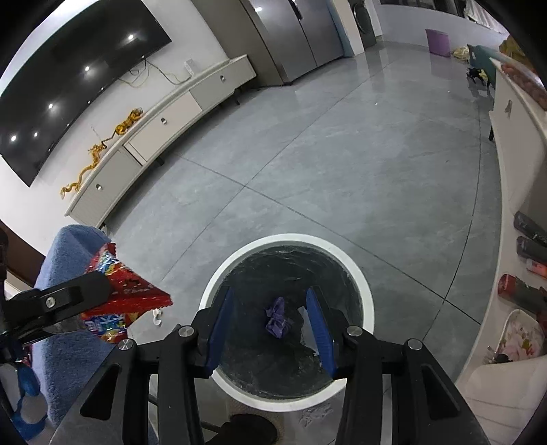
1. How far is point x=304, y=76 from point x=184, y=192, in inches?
Around 55.6 inches
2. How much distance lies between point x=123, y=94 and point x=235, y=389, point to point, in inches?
Around 72.7 inches
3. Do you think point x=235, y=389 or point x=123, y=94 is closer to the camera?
Point x=235, y=389
